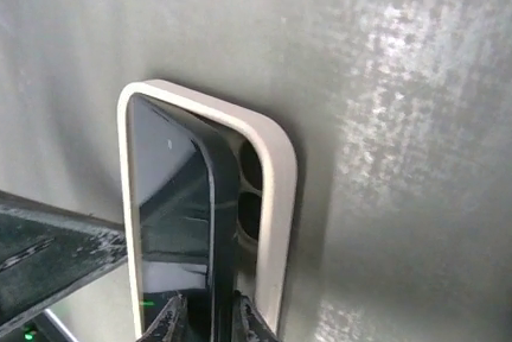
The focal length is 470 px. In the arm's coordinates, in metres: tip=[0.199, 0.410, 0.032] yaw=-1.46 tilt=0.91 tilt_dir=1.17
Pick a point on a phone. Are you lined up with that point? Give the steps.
Phone: pixel (180, 169)
Going straight down, the gripper lands at: (212, 304)
Gap right in the image ≈ -0.013 m
Gap up in the image ≈ 0.042 m
Image right, in the arm's axes = (cos(yaw), sin(yaw)) = (cos(-1.46), sin(-1.46)) = (0.111, -0.994)
Image up, in the arm's axes = (-sin(yaw), cos(yaw)) = (0.994, 0.111)
Move = gap right × image right + gap up × image up = -0.013 × (0.111, -0.994) + 0.042 × (0.994, 0.111) = (0.040, 0.018) m
New position = tip + move = (0.199, 0.410) + (0.040, 0.018) = (0.239, 0.428) m
Length of the move = √(0.040² + 0.018²) = 0.044 m
Lined up (within 0.02 m)? 0.044 ≥ 0.02, so no
